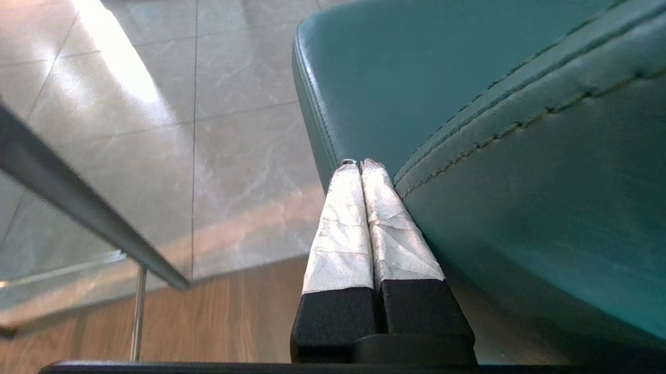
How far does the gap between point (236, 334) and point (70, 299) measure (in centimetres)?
43.6

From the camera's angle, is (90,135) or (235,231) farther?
(90,135)

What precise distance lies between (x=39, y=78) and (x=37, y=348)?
121.4 cm

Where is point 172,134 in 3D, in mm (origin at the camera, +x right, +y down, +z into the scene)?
(-576, -198, 1188)

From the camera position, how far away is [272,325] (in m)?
0.786

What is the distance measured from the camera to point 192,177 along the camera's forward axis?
1068mm

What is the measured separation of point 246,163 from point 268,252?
339 millimetres

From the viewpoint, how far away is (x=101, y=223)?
568mm

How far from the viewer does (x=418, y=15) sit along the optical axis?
0.349m

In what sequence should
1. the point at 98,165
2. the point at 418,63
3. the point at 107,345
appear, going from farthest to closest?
1. the point at 98,165
2. the point at 107,345
3. the point at 418,63

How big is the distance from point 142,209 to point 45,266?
0.271 metres

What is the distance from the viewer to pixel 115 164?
1.112 metres

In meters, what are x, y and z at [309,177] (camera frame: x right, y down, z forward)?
(-0.080, -0.041, 1.050)

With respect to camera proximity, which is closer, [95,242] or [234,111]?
[95,242]

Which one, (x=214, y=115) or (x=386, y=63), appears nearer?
(x=386, y=63)

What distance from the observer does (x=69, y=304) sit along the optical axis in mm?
818

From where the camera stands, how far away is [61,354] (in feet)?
2.433

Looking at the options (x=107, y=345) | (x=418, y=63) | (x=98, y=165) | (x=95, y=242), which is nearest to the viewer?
(x=418, y=63)

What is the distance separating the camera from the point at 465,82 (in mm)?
288

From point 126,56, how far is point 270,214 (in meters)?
1.138

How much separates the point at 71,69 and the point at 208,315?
4.399 feet

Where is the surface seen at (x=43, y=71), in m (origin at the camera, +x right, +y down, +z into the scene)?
(-1.262, -0.514, 1.441)

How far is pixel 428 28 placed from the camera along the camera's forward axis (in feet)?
1.101
